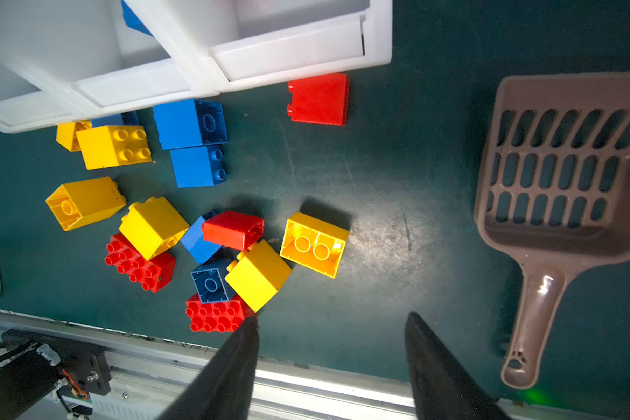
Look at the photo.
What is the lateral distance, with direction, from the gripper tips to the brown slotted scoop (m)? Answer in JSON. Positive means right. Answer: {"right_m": 0.162}
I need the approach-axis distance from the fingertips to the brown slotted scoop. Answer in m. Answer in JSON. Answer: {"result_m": 0.073}
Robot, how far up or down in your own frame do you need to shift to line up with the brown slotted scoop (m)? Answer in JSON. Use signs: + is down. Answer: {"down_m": -0.011}
